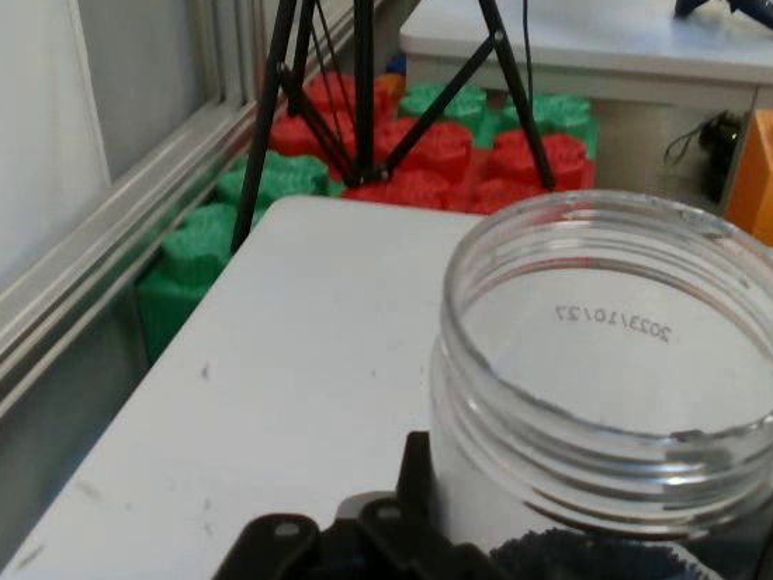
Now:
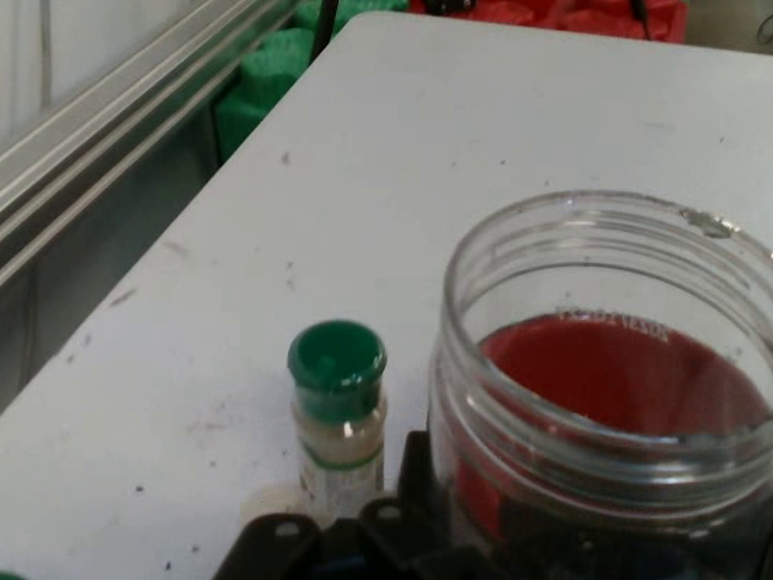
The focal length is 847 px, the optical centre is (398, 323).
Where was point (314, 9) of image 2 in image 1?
[236, 181]
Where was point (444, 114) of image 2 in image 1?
[364, 314]
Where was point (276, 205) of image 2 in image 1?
[194, 430]
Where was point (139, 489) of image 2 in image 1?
out of view
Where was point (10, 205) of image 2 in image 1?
out of view
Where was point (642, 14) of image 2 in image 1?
[550, 182]
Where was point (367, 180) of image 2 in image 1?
[287, 395]
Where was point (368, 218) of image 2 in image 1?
[289, 442]
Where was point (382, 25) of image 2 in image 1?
[303, 212]
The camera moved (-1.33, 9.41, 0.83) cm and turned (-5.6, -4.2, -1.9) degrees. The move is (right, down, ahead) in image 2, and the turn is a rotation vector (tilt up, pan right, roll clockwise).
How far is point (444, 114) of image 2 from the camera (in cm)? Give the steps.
Same point in image 1: (364, 314)
Lens distortion: small
Corrected for the turn = (364, 314) rotated by (5.6, 4.2, 1.9) degrees = (428, 231)
Shift in y = 231 - 114 = 117 px
Pixels from centre = 231 - 323 = -92 px
Depth = (focal length * move down - pixels from centre * move ahead) / shift = (847 * 9.41 - (-92) * 0.83) / 117 = (7970.27 - (-76.36)) / 117 = 8046.63 / 117 = 68.8 cm
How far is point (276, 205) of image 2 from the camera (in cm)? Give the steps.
Same point in image 1: (194, 430)
Lens distortion: small
Corrected for the turn = (194, 430) rotated by (5.6, 4.2, 1.9) degrees = (258, 340)
Shift in y = 340 - 205 = 135 px
Pixels from centre = 340 - 323 = 17 px
Depth = (focal length * move down - pixels from centre * move ahead) / shift = (847 * 9.41 - 17 * 0.83) / 135 = (7970.27 - 14.11) / 135 = 7956.16 / 135 = 58.9 cm
